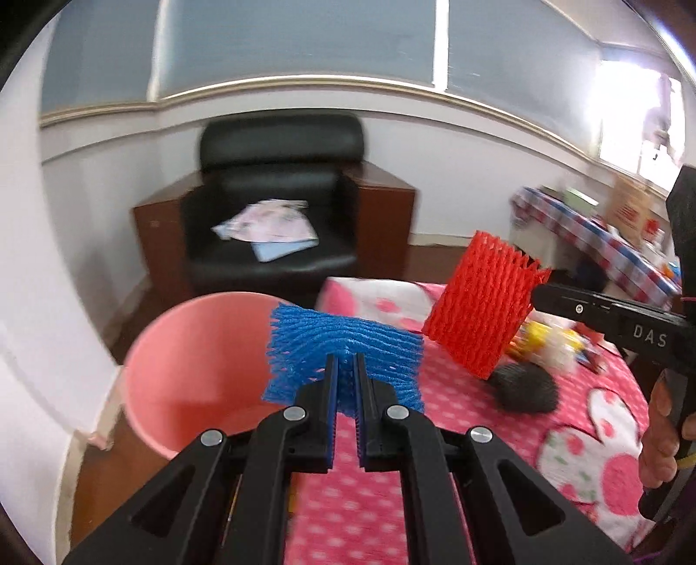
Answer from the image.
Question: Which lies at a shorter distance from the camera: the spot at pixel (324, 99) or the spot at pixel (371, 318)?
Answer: the spot at pixel (371, 318)

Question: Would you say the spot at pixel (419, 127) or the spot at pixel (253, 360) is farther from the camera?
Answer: the spot at pixel (419, 127)

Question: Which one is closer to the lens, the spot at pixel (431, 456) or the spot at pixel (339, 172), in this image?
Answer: the spot at pixel (431, 456)

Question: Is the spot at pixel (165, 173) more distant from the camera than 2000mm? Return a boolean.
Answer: false

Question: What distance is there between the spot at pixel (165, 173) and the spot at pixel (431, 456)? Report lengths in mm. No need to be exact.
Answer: 1705mm

